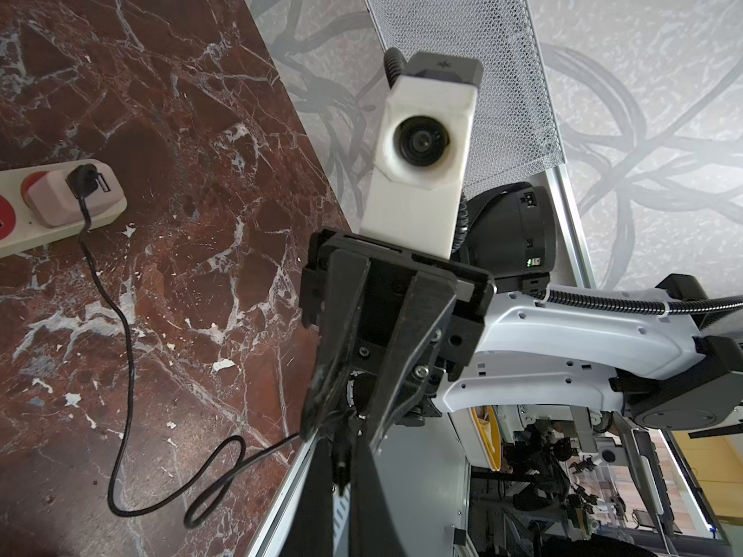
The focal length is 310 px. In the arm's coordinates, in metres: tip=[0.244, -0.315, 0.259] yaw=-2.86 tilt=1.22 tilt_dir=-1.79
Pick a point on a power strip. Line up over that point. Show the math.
Power strip: at (2, 231)
Going straight down, the gripper lands at: (63, 457)
Error right in the picture ≈ -0.085 m
Error up in the picture ≈ 0.123 m
Picture right, in the arm's axes = (cos(yaw), sin(yaw)) = (cos(-2.86), sin(-2.86)) = (-0.961, -0.278)
Picture up, in the arm's axes = (-sin(yaw), cos(yaw)) = (0.278, -0.961)
Move = error right * picture right + error up * picture up = -0.085 * (-0.961, -0.278) + 0.123 * (0.278, -0.961) = (0.116, -0.095) m
Target = tip + move = (0.244, -0.315) + (0.116, -0.095) = (0.360, -0.410) m
Length of the move = sqrt(0.116^2 + (-0.095)^2) = 0.150 m
Lined up before moving (within 0.02 m)? 0.150 >= 0.02, so no
